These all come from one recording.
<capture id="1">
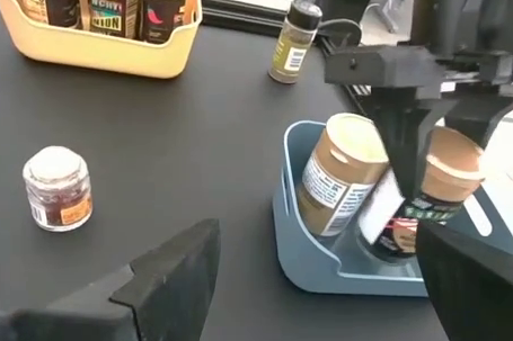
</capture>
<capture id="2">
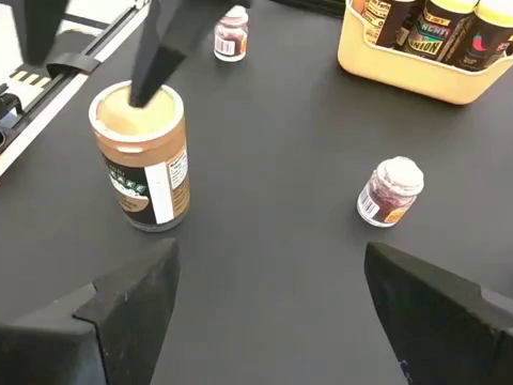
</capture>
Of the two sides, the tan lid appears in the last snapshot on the left.
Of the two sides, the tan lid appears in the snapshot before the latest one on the right.
